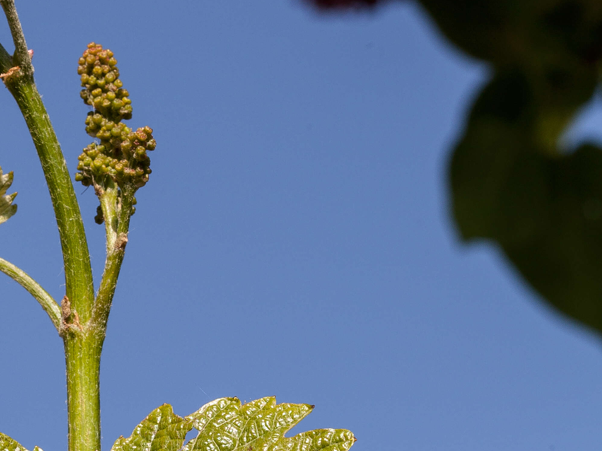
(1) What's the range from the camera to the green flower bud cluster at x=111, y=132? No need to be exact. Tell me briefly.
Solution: 0.30 m, roughly.
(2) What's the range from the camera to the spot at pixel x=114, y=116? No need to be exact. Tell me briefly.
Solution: 0.30 m, roughly.
